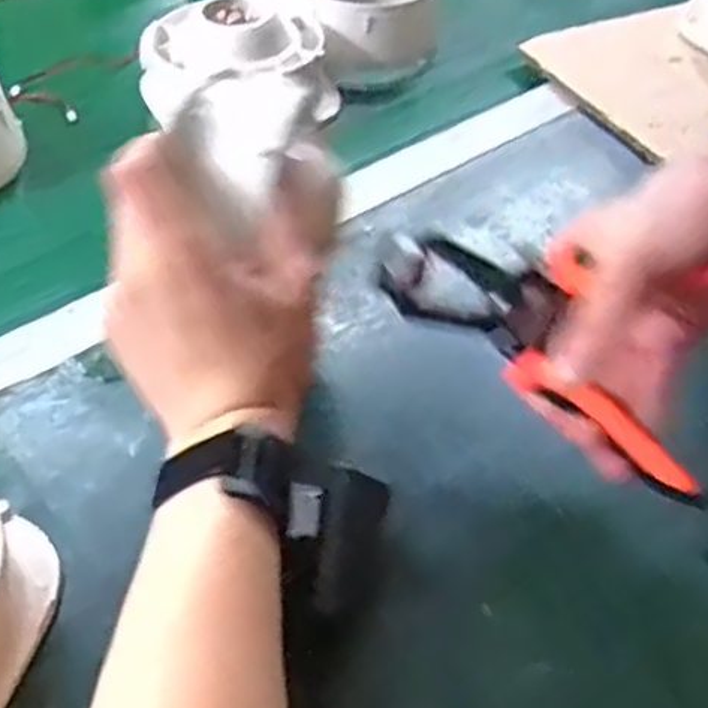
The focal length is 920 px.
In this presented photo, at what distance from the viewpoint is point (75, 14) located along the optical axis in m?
1.307

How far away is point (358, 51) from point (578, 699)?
0.518 metres

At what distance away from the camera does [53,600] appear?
399 millimetres

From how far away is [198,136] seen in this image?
40.6 cm

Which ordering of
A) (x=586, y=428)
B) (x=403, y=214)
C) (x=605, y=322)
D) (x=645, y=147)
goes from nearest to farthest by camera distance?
(x=605, y=322)
(x=586, y=428)
(x=403, y=214)
(x=645, y=147)

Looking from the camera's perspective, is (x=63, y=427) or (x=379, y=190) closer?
(x=63, y=427)

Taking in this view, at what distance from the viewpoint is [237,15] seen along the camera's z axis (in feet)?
2.177

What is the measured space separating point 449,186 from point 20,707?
412 millimetres

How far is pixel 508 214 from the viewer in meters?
0.610

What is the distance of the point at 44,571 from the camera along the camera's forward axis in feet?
1.334

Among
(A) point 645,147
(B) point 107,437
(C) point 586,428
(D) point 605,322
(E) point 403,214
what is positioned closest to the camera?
(D) point 605,322

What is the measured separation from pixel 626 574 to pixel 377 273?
0.177 meters

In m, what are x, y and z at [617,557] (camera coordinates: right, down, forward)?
(0.120, 0.093, 0.427)

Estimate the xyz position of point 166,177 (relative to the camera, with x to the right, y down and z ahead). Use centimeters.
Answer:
(-7.8, -7.4, 38.4)

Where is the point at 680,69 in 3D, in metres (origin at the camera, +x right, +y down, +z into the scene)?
(0.257, -0.225, 0.737)

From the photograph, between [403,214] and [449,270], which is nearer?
[449,270]

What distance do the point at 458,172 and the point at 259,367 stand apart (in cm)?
30.5

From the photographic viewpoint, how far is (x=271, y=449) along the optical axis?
1.244ft

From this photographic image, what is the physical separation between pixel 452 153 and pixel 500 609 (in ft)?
1.174

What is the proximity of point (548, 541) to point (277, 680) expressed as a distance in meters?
0.152

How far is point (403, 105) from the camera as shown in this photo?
2.501 feet

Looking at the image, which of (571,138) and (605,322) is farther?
(571,138)

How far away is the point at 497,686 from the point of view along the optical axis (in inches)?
15.32
